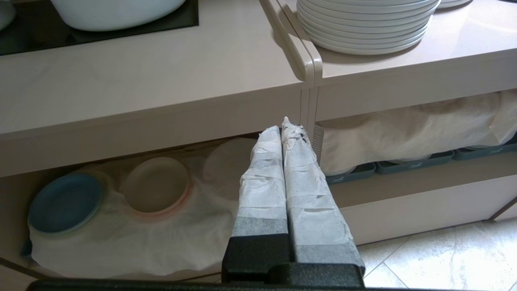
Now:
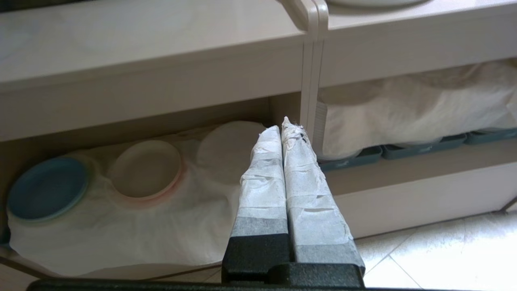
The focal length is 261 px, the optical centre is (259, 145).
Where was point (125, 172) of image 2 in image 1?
[136, 188]
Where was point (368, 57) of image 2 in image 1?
[358, 97]
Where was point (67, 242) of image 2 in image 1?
[84, 253]
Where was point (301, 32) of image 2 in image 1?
[299, 81]
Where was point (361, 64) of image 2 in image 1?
[352, 103]
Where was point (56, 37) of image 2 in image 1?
[83, 79]
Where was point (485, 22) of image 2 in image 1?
[460, 68]
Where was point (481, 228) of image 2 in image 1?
[471, 236]
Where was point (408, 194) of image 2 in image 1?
[400, 207]
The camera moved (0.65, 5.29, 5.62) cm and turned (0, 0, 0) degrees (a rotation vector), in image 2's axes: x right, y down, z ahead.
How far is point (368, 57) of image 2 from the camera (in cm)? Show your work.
Same point in image 1: (358, 97)
Lens distortion: small
Without the rotation = (358, 97) rotated by (0, 0, 0) degrees = (358, 97)
Parallax in y = 97 − 57 = 40 px
Pixels from centre = 97 − 145 = -48 px
Depth = (focal length × move down − pixels from centre × move ahead) ÷ parallax = (261 × 5.29 − (-48) × 5.62) ÷ 40 = (1380.69 − (-269.76)) ÷ 40 = 1650.45 ÷ 40 = 41.3 cm
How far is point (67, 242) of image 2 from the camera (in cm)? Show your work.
Same point in image 1: (84, 253)
Lens distortion: small
Without the rotation = (84, 253) rotated by (0, 0, 0) degrees = (84, 253)
Parallax in x = 84 − 67 = 17 px
Pixels from centre = 84 − 259 = -175 px
Depth = (focal length × move right − pixels from centre × move ahead) ÷ parallax = (261 × 0.65 − (-175) × 5.62) ÷ 17 = (169.65 − (-983.5)) ÷ 17 = 1153.15 ÷ 17 = 67.8 cm
